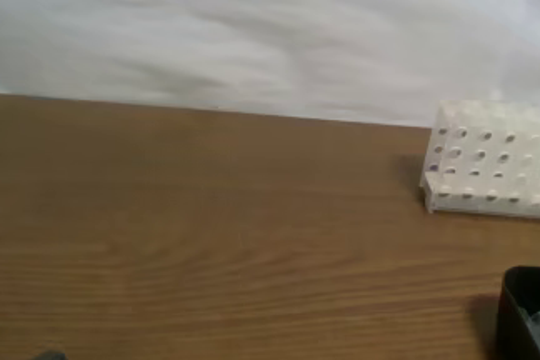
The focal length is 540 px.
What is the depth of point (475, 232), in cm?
47.4
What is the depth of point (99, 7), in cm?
55.1
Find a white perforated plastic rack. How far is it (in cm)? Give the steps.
Location: (529, 162)
Endpoints: (528, 216), (538, 109)
Apparent size = √((538 - 528)² + (216 - 109)²) = 107 px
True size ≈ 9.9 cm
Distance = focal length × true size / apparent size = 540 × 9.9 / 107 = 50.0 cm
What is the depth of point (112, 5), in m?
0.551
